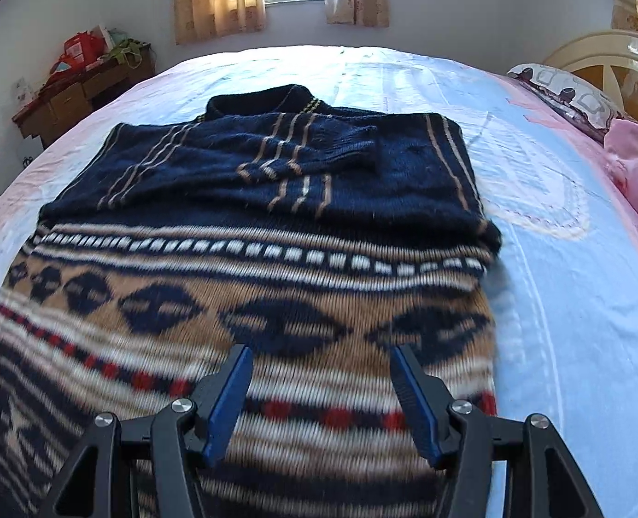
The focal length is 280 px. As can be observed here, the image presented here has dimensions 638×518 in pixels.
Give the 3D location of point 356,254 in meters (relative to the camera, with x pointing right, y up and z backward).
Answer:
(0.023, 0.003, -0.170)

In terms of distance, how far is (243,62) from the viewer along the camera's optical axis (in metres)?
0.64

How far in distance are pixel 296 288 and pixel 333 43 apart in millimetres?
2062

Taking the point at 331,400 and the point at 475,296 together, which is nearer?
the point at 331,400

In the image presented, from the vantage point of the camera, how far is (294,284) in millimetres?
154

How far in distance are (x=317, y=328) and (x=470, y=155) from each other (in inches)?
10.84

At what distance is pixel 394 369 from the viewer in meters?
0.10

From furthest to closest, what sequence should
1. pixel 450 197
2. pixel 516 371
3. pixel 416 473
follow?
pixel 450 197
pixel 516 371
pixel 416 473

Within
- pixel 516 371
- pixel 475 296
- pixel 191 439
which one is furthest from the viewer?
pixel 475 296

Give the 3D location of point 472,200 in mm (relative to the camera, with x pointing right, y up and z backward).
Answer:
(117, 46, -191)

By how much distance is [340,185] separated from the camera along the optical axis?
20.8cm

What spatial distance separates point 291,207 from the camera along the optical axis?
0.627 ft

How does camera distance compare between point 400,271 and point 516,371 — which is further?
point 400,271

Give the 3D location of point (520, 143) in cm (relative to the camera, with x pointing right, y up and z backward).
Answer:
(30.2, 18.0, -32.1)

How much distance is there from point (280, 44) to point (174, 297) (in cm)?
212.8

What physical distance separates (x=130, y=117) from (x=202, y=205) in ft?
1.56

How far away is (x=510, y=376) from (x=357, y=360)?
0.08 m

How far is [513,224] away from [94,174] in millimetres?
447

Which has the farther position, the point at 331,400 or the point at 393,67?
the point at 393,67

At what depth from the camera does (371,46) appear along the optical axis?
1517mm

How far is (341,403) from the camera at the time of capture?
110 mm

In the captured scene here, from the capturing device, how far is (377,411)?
107 mm

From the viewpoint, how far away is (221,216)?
197mm
